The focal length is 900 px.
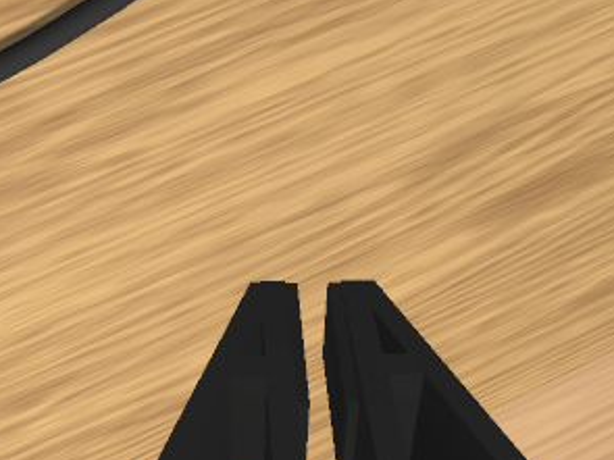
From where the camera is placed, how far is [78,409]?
0.270 m

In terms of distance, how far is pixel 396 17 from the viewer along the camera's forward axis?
230 mm

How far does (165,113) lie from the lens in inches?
8.56

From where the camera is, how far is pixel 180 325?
0.266 meters

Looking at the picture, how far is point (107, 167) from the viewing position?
220 millimetres

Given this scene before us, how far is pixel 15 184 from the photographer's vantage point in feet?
0.693
